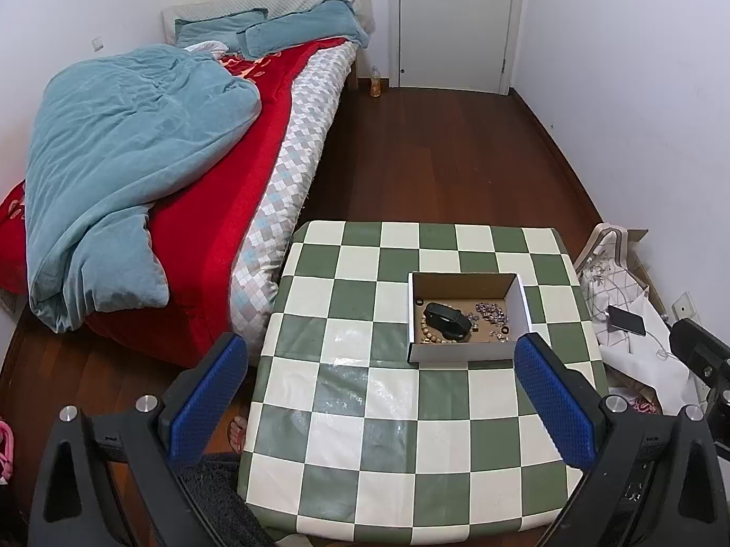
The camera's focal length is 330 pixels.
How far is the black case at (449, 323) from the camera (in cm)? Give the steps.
True size ≈ 7.5 cm
Opposite edges: (423, 315), (470, 330)
Size in the image = √((470 - 423)² + (330 - 315)²) = 49 px
Depth = focal length · true size / size in the image = 330 · 7.5 / 49 = 50.5 cm
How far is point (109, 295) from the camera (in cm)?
42.4
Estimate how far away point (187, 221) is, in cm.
58.7
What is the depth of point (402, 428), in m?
0.393
